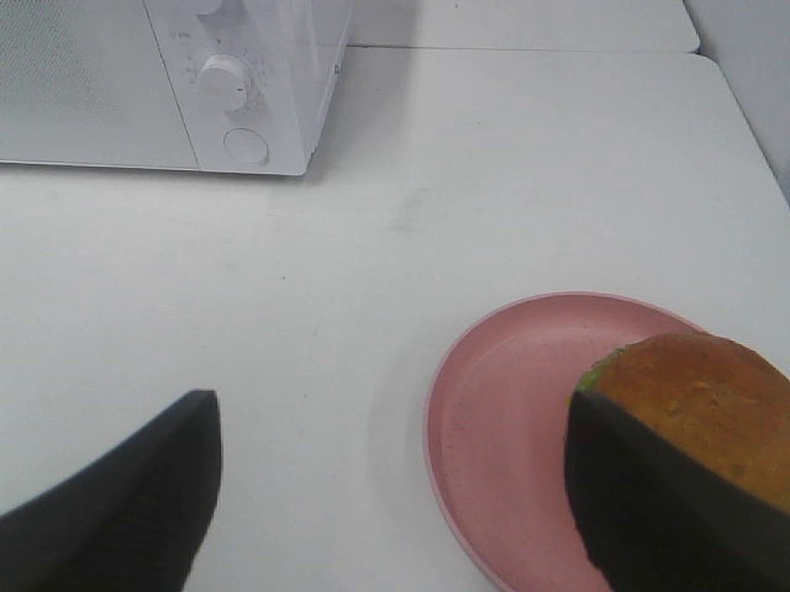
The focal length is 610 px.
I need the approach-axis distance from the fingertips to the microwave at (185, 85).
0.389 metres
Find the left/right offset of the pinkish-red plate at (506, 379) relative to the tips of the gripper.
right: 0.077 metres
If the gripper moves 0.6 metres in the direction it points, is it still short of the pinkish-red plate, or not? True or false?
false
